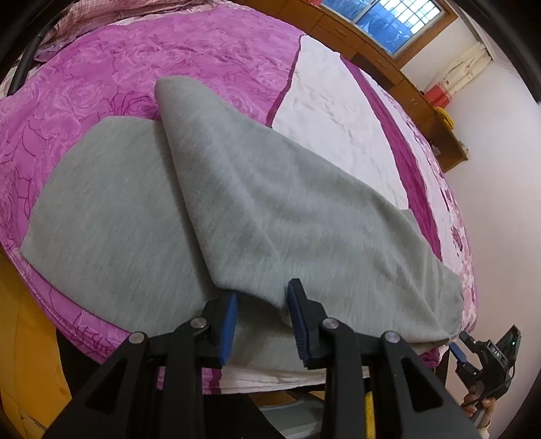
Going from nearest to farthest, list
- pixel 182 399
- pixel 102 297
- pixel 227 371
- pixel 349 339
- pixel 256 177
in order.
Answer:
1. pixel 182 399
2. pixel 349 339
3. pixel 102 297
4. pixel 227 371
5. pixel 256 177

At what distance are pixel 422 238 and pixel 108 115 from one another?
0.389 m

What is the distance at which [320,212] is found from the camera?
0.173 m

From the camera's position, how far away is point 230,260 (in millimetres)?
113

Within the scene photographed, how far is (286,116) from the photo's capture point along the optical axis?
227 mm

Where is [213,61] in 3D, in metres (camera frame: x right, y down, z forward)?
(-0.072, -0.256, 0.230)

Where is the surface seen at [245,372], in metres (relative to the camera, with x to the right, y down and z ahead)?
(-0.011, 0.101, 0.123)

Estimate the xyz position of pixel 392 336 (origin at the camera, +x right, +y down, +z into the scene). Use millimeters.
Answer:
(52, 42, 62)

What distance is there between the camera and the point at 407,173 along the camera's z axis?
1.271ft

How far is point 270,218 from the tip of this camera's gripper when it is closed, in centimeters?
4.7

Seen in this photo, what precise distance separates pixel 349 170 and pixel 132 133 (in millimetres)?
246

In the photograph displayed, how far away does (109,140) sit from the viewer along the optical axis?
0.345ft

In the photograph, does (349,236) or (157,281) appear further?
(349,236)

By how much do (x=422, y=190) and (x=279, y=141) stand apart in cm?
45.6

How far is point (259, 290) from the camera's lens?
11.1 centimetres

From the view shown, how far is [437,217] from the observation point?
1.330 ft

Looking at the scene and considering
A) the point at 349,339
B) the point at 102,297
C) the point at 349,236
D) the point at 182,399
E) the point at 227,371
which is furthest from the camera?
the point at 349,236

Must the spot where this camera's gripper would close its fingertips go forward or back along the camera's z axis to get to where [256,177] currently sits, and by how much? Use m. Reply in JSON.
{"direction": "forward", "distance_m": 0.021}

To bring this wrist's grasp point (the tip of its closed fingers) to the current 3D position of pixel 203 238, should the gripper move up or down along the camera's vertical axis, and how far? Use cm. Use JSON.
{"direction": "up", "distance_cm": 3.1}

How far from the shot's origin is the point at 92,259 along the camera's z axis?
0.286 feet

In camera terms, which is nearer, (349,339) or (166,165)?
(349,339)

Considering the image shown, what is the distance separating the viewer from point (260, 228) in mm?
123

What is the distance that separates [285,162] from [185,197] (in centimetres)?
9.6

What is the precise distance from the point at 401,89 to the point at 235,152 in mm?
2615

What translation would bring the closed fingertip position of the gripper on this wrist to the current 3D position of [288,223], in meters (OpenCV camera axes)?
(0.021, -0.041, 0.023)

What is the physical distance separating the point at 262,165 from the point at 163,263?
0.349 feet

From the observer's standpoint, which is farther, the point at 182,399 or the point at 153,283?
the point at 153,283
